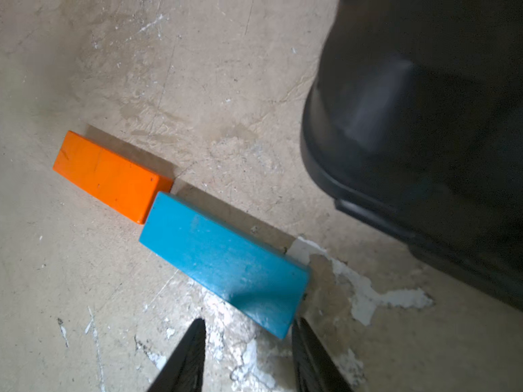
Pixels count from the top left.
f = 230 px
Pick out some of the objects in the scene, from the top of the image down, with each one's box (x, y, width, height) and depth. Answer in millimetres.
1. orange rectangular block: [53, 131, 120, 93]; 135 mm
2. blue rectangular block: [140, 192, 169, 146]; 100 mm

